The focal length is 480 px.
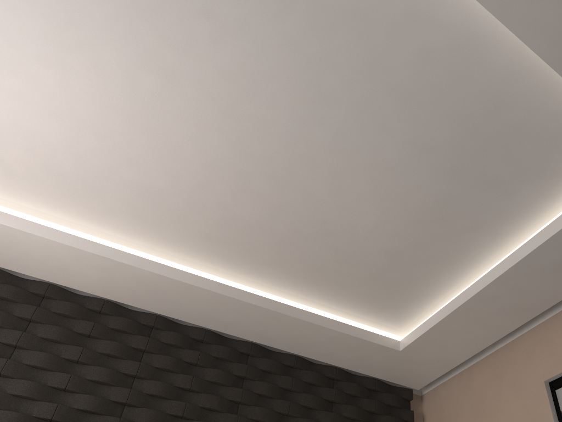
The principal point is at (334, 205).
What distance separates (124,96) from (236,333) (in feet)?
7.14

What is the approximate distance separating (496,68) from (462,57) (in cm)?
18

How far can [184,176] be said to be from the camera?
117 inches

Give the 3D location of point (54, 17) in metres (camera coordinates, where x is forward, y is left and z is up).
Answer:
(2.27, 1.31, 0.89)

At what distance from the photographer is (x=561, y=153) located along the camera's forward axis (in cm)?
266

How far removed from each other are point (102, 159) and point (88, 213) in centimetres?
57

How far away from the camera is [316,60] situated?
235cm

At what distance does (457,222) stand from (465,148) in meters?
0.62

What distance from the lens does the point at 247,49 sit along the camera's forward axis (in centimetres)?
233

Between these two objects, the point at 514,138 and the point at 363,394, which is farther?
the point at 363,394

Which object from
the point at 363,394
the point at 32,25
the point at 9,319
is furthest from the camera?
the point at 363,394

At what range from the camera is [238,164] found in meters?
2.87

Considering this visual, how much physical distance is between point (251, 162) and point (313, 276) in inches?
45.7

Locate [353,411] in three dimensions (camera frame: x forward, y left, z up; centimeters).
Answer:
(409, -16, -174)

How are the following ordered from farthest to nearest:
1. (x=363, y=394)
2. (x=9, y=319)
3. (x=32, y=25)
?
(x=363, y=394), (x=9, y=319), (x=32, y=25)

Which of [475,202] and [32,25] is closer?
[32,25]

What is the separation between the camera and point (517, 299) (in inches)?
133

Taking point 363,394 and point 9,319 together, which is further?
point 363,394

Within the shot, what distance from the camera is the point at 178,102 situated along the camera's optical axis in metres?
2.58

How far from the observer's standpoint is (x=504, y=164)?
2748 mm

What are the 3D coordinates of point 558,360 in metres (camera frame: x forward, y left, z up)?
(3.32, -1.54, -1.06)

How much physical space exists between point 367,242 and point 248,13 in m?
1.70

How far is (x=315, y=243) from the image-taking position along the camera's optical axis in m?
3.35
